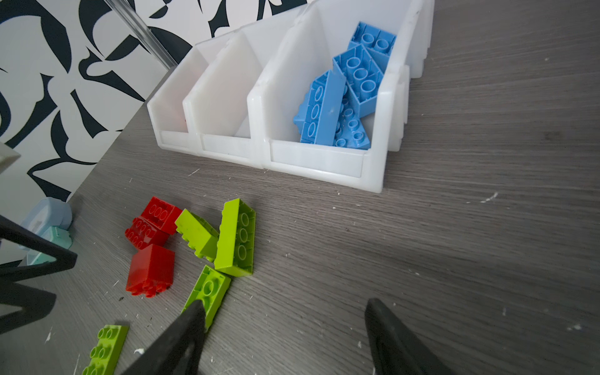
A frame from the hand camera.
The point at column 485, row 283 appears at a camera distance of 12.8 cm.
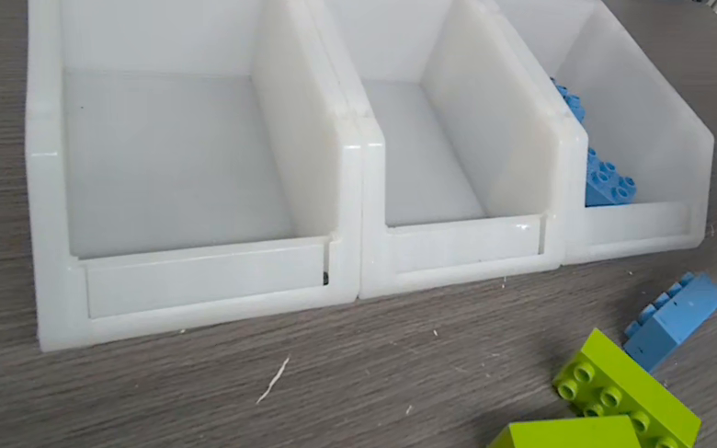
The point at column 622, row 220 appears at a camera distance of 34.4 cm.
